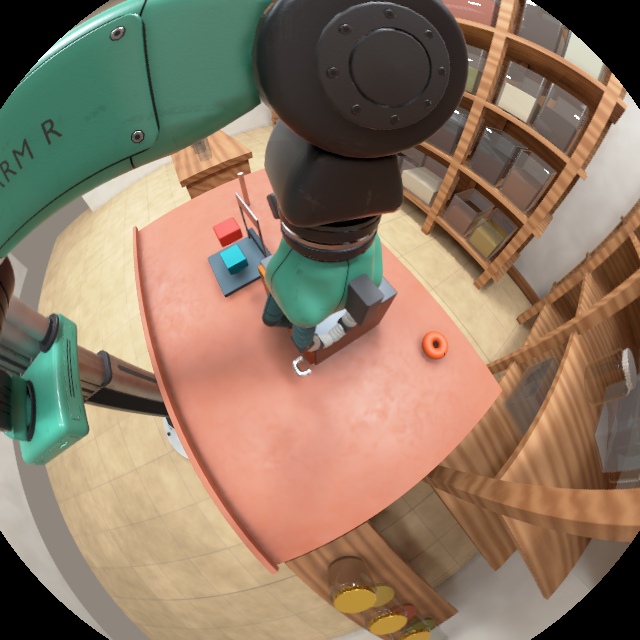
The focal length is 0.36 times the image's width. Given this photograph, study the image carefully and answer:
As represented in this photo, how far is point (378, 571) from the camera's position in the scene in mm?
482

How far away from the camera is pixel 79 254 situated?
1.699 meters

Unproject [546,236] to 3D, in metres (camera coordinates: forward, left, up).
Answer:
(1.173, -1.899, 0.700)

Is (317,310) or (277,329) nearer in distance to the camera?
(317,310)

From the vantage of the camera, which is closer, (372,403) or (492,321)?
(372,403)

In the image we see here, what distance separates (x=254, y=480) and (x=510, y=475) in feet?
2.034

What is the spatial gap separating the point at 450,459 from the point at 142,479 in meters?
1.730

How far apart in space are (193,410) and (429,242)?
1929mm

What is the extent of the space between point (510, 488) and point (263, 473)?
52.0 centimetres

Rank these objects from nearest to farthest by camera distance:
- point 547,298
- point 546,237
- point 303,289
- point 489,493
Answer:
point 303,289 → point 489,493 → point 547,298 → point 546,237

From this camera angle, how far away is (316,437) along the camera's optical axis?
0.382m

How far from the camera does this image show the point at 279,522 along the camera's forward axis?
0.307 metres

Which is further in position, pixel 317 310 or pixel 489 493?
pixel 489 493

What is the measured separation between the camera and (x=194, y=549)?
736mm

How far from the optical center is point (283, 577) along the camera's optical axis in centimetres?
70.6

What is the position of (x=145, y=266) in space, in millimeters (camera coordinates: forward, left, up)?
(542, 523, 160)

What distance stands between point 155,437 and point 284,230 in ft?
5.072

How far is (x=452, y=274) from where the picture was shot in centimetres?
156.3

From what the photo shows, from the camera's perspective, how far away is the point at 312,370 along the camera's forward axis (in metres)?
0.435

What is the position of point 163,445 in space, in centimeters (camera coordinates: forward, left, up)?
(101.8, 93.9, -75.3)

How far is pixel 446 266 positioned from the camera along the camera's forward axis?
159.3 cm

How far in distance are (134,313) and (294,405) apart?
66.82 inches

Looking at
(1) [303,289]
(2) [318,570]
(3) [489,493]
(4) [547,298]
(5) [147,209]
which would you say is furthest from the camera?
(5) [147,209]
